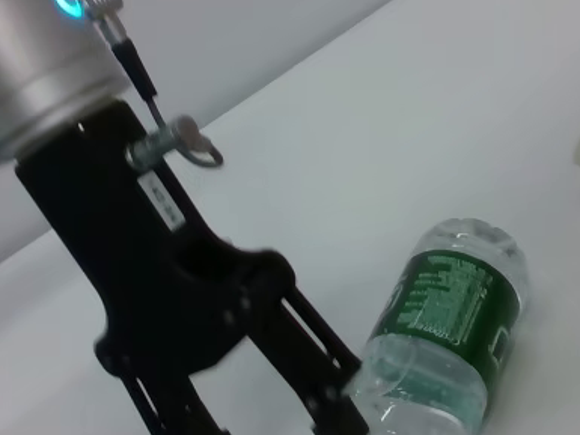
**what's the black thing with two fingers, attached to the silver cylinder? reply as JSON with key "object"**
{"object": "robot gripper"}

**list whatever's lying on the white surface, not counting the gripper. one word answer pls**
bottle

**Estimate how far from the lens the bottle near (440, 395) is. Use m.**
about 0.382 meters

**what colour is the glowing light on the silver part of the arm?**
cyan blue

